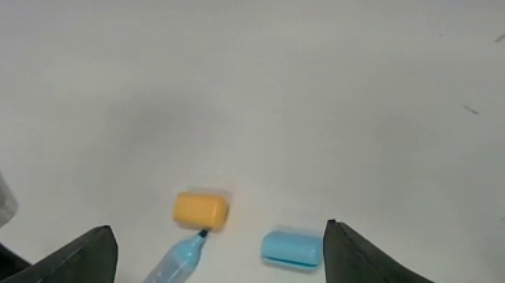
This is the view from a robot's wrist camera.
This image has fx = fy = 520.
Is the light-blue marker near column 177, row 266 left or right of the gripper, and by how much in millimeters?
38 mm left
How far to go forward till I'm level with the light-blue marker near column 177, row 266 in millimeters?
109 mm
